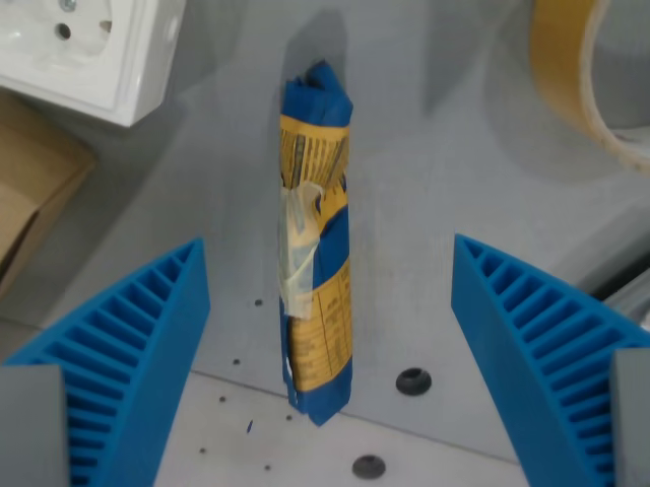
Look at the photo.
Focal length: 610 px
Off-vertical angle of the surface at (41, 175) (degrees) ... 2 degrees
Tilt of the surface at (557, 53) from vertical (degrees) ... 1 degree
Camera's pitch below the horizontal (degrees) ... 65 degrees
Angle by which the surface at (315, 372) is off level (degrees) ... 21 degrees
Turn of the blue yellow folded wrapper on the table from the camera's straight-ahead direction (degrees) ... 0 degrees
